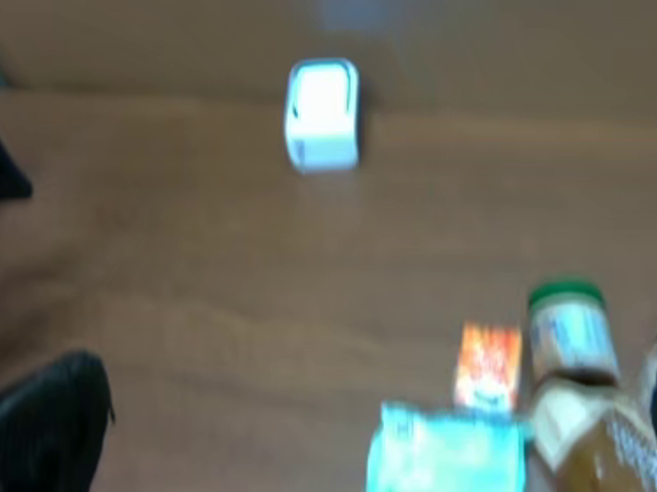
Prompt: To reach the green lid near (558, 288) from the image centre, should the gripper move towards or away from the image's right edge?
Response: towards

Prompt: Facing the lens head-on, would the jar near (570, 328) be off to your left or right?
Response: left

